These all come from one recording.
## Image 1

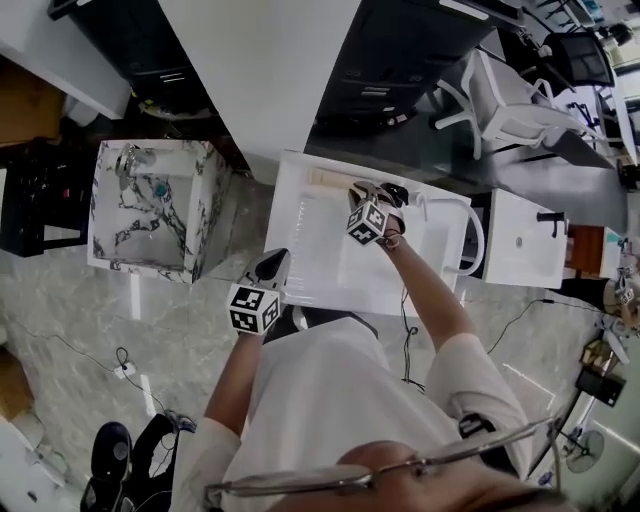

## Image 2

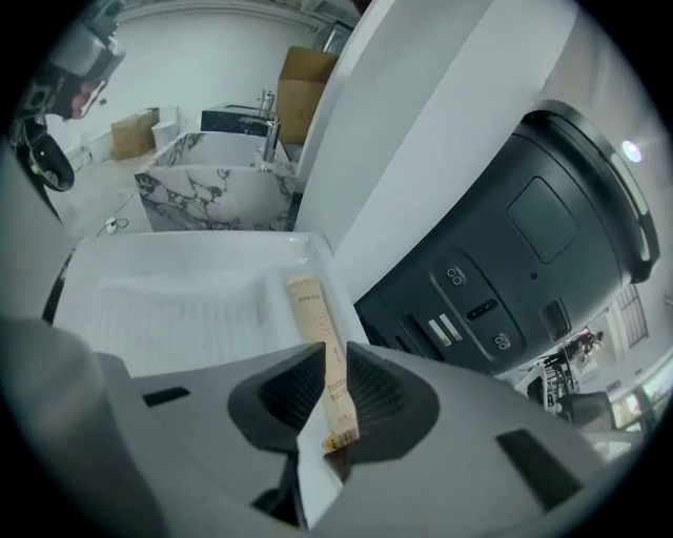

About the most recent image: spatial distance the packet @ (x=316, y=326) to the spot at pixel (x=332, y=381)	7 cm.
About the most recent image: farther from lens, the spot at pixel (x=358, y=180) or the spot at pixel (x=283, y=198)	The spot at pixel (x=283, y=198).
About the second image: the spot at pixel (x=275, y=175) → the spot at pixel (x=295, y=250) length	27 cm.
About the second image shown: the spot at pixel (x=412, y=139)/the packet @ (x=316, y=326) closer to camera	The spot at pixel (x=412, y=139).
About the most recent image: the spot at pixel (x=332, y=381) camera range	17 cm.
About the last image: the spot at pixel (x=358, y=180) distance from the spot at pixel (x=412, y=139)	9 cm.
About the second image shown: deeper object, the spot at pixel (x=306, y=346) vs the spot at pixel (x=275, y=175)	The spot at pixel (x=275, y=175).
